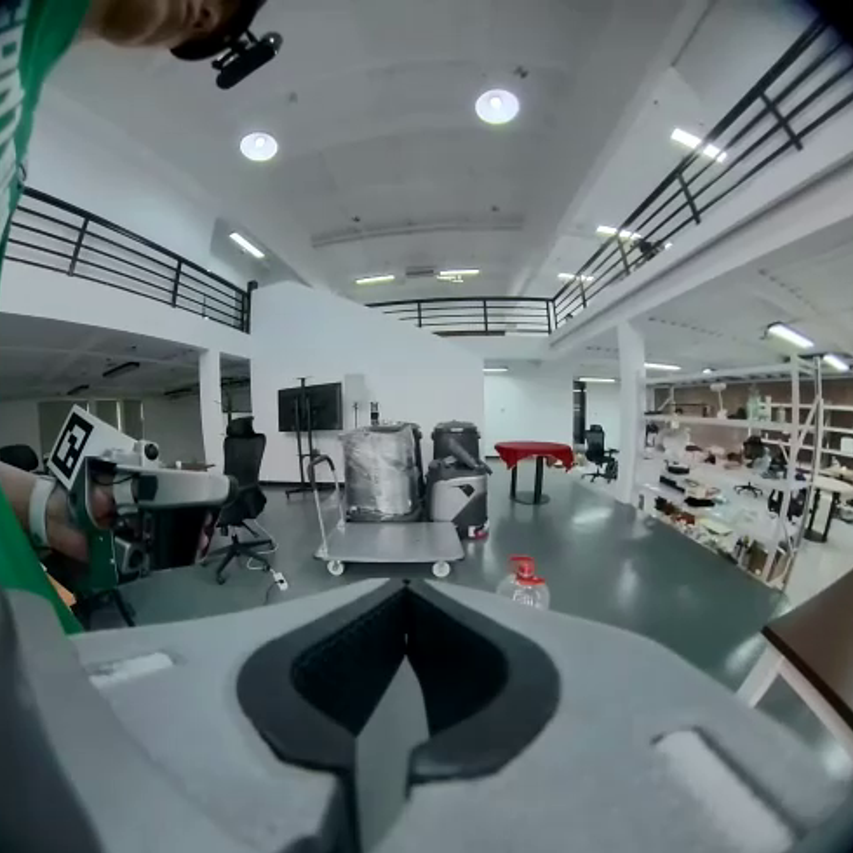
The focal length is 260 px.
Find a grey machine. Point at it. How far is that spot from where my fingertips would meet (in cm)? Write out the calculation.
Where the fingertips would meet: at (391, 570), depth ≈ 10.7 cm
Grey machine: at (458, 472), depth ≈ 234.6 cm
Forward = object depth - fingertip depth = 234.6 - 10.7 = 223.9 cm
Right of the fingertips ≈ 45.9 cm
Down from the fingertips ≈ 19.0 cm
Total distance = √(forward² + right² + down²) = √(223.9² + 45.9² + 19.0²) = 229.3 cm
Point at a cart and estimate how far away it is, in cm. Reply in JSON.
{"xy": [434, 544], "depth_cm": 197.3}
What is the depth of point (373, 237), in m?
5.955
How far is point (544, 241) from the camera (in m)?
4.619
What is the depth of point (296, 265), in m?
5.615
